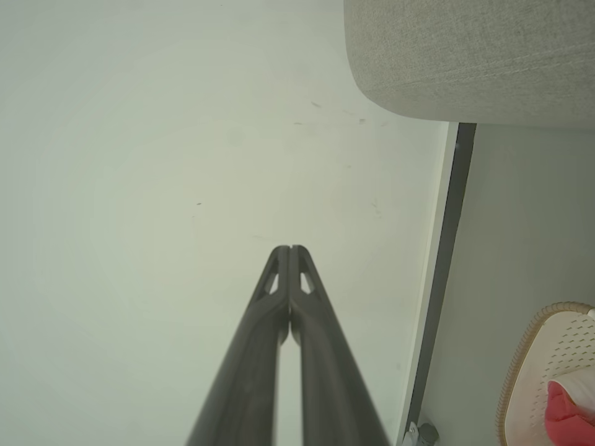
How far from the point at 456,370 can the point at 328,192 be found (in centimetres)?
57.4

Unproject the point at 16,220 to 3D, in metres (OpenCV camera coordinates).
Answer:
(-0.560, -0.005, 0.588)

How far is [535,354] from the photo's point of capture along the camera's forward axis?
0.366 m

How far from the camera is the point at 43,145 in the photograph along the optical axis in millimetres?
553

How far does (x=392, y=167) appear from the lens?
2.104 feet

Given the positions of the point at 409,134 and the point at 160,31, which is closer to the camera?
the point at 160,31

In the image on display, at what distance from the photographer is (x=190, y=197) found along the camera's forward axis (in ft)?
2.036

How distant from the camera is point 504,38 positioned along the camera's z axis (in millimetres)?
170

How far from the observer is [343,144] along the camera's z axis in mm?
615

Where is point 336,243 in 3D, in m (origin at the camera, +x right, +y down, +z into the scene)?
(0.090, 0.048, 0.692)

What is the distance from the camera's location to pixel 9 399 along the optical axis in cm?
73.7

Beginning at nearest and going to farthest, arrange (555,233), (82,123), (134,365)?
(555,233) < (82,123) < (134,365)

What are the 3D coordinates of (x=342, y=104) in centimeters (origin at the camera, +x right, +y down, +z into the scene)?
(8.6, -22.5, 58.9)

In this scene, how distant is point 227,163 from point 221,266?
0.231 meters

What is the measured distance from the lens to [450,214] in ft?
2.253

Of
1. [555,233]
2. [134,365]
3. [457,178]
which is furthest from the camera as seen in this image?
[134,365]

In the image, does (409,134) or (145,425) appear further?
(145,425)

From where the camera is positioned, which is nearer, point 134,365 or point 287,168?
point 287,168

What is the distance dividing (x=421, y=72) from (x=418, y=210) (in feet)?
1.518

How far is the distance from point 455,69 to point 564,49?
86 mm

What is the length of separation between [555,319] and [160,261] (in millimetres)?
691

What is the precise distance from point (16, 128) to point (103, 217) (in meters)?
0.208

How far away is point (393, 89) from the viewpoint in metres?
0.332
